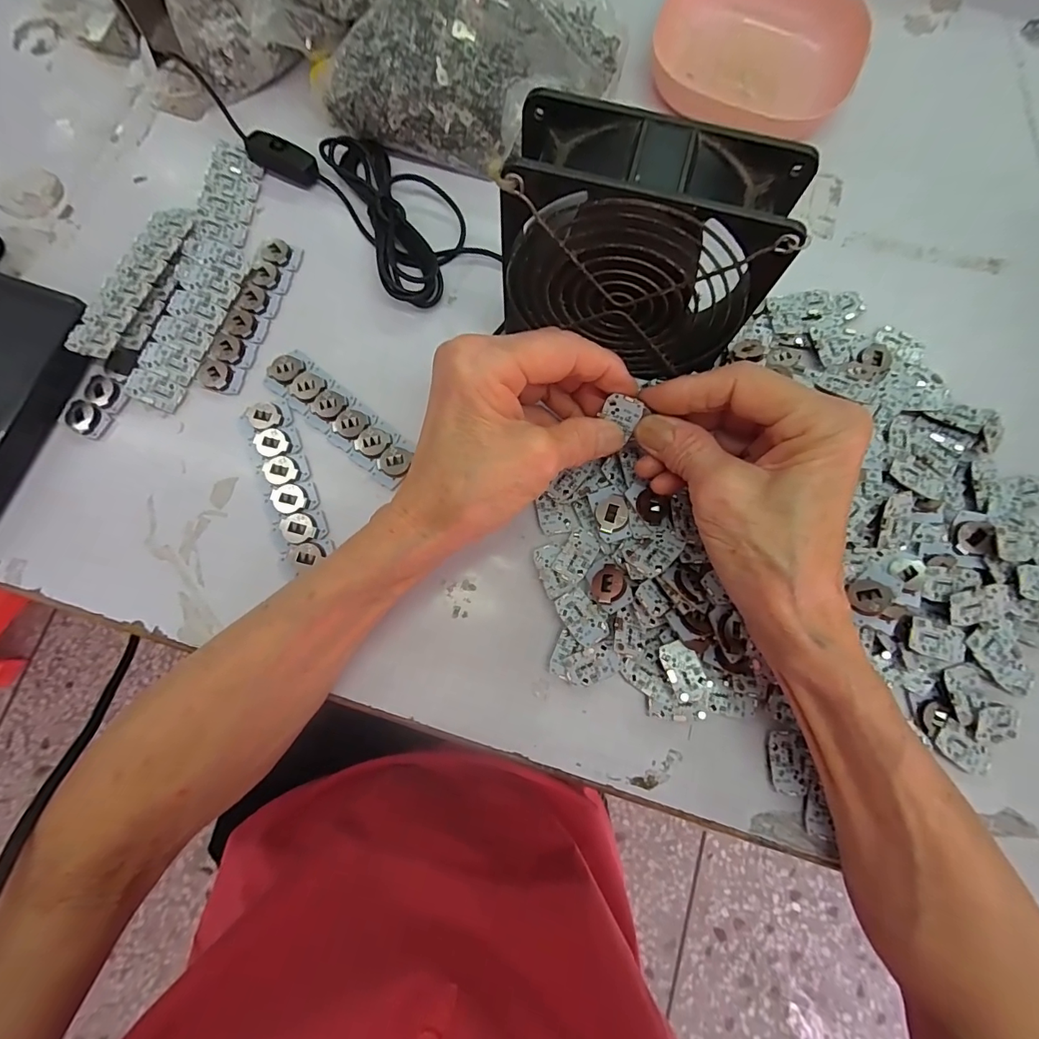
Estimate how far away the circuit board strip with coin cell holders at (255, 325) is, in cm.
28.4
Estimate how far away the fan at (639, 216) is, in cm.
22.6
